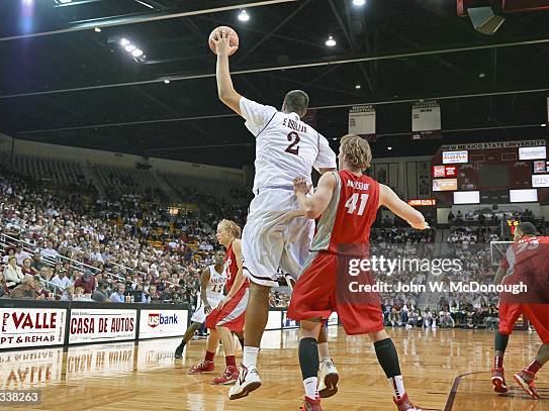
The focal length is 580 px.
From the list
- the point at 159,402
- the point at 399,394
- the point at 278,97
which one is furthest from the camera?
the point at 278,97

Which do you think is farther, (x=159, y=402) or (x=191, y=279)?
(x=191, y=279)

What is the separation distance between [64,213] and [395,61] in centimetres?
1321

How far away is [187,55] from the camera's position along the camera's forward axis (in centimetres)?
1647

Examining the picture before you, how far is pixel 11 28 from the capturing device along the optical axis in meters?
13.6

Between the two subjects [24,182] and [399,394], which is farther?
[24,182]

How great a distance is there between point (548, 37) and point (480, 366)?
8376 mm

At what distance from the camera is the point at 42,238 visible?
16640 mm

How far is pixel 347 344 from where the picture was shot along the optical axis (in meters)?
13.2

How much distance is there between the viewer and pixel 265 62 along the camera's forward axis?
52.9 ft

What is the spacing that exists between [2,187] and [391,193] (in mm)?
19456

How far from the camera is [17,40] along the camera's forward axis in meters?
16.2

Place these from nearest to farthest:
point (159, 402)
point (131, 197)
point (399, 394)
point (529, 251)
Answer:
point (399, 394), point (159, 402), point (529, 251), point (131, 197)

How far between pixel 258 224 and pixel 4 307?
7.16 metres

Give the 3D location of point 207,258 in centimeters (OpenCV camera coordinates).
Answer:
(-288, 227, 2485)

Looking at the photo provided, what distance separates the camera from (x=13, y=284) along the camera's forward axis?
38.7ft

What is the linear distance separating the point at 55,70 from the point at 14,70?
1538mm

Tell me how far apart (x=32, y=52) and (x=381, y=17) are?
393 inches

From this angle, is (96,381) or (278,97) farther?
(278,97)

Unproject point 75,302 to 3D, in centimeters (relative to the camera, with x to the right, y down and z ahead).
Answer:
(-383, 187, 1110)

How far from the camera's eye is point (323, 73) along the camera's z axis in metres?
17.9

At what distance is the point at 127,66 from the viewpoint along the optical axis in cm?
1655

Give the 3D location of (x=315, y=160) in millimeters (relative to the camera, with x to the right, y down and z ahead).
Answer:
(318, -349, 4403)
